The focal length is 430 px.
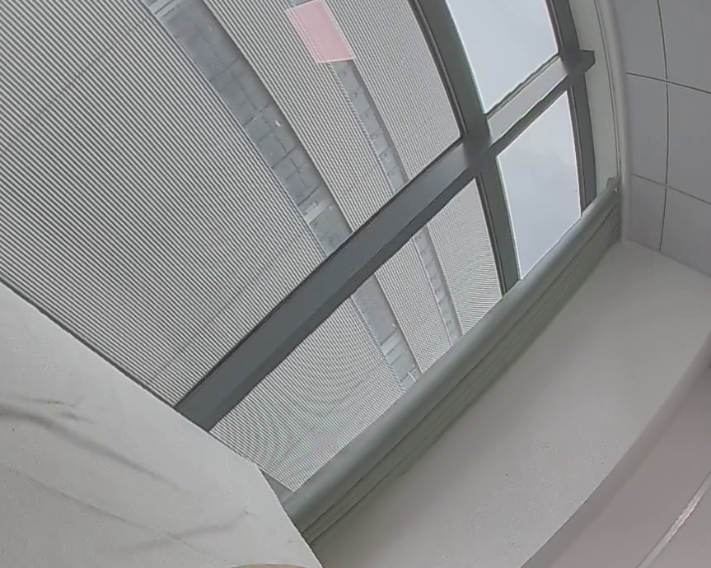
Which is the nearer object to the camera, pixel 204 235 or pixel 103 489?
pixel 103 489

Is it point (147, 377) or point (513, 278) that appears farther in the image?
point (513, 278)

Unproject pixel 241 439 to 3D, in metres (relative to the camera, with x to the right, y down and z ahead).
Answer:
(-0.433, 0.598, 1.555)

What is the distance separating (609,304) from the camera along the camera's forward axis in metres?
2.450

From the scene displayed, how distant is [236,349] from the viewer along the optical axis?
1527 mm

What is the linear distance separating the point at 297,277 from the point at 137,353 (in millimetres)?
647

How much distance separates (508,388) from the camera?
2276 millimetres

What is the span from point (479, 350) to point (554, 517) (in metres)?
0.870

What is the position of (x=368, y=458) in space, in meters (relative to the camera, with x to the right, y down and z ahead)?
(0.087, 0.798, 1.916)

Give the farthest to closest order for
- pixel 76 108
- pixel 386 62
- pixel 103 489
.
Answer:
pixel 386 62 → pixel 76 108 → pixel 103 489

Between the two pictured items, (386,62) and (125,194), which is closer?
(125,194)

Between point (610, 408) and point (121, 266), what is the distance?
228.7cm

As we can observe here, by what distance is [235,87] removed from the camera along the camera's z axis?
1229mm

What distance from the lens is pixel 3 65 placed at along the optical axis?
792 mm

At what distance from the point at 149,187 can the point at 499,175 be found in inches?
60.07

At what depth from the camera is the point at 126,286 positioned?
1.172 meters

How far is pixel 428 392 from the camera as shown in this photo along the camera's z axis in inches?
78.63

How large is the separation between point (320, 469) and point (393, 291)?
0.875 metres

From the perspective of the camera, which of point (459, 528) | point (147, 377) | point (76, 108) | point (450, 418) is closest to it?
point (76, 108)

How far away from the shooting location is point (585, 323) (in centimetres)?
241.3

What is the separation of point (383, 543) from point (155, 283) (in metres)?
1.621

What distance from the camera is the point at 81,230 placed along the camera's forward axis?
1037 millimetres

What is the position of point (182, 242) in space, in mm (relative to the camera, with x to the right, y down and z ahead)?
(-516, -146, 1262)
